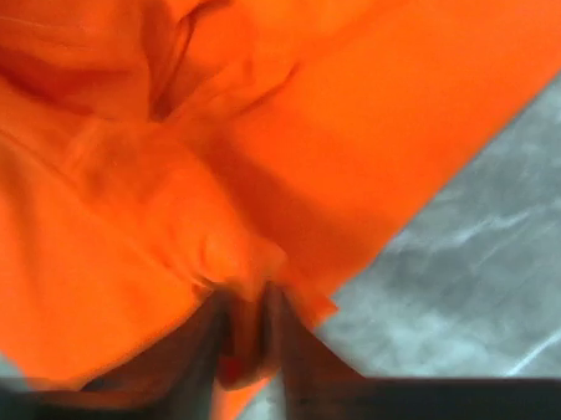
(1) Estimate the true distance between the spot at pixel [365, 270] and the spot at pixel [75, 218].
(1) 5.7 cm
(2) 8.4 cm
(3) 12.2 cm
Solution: (3) 12.2 cm
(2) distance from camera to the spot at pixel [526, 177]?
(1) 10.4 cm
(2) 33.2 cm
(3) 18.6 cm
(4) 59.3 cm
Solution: (3) 18.6 cm
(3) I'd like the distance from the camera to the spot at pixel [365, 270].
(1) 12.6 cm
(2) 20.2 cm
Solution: (2) 20.2 cm
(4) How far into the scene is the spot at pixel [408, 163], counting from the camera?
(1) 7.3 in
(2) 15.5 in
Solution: (1) 7.3 in
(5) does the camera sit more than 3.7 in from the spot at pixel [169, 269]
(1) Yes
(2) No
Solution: (1) Yes
